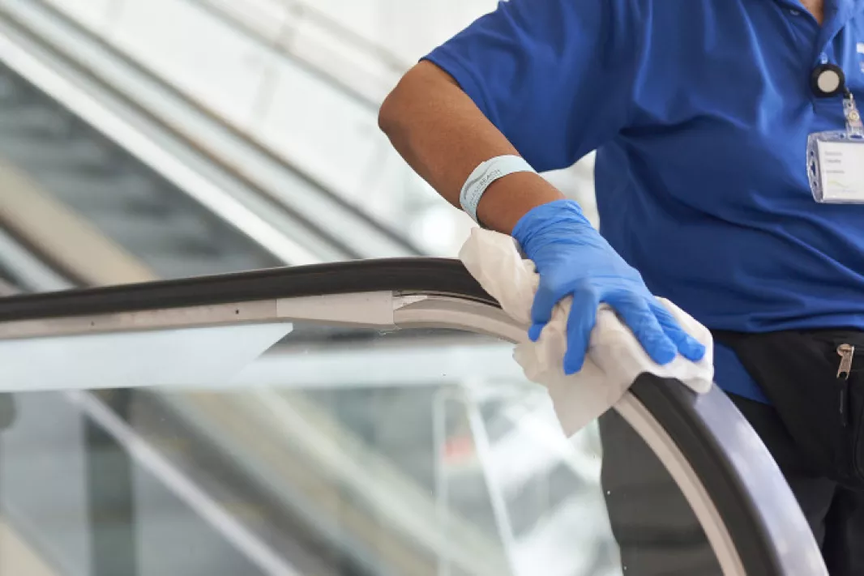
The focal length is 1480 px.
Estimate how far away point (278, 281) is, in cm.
158.7
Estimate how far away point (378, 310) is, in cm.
147.5
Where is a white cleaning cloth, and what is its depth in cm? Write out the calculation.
Position in the image: (552, 343)
Edges: (460, 258), (704, 392)
Size in pixels = sqrt((704 - 460)^2 + (392 - 258)^2) = 278 px
Actual size ≈ 23.4 cm
Distance from the camera = focal length * actual size / size in pixels = 1480 * 23.4 / 278 = 124.6 cm
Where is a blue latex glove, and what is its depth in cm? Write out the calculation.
Position in the image: (592, 285)
Edges: (520, 219), (699, 359)
Size in pixels = sqrt((699 - 520)^2 + (359 - 219)^2) = 227 px
Actual size ≈ 19.3 cm
Distance from the camera = focal length * actual size / size in pixels = 1480 * 19.3 / 227 = 125.8 cm
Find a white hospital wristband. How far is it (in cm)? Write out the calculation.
Position in the image: (487, 180)
Edges: (459, 203), (519, 156)
Size in pixels = sqrt((519 - 459)^2 + (203 - 156)^2) = 76 px
Actual size ≈ 7.4 cm
Distance from the camera = focal length * actual size / size in pixels = 1480 * 7.4 / 76 = 144.1 cm
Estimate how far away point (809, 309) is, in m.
1.504
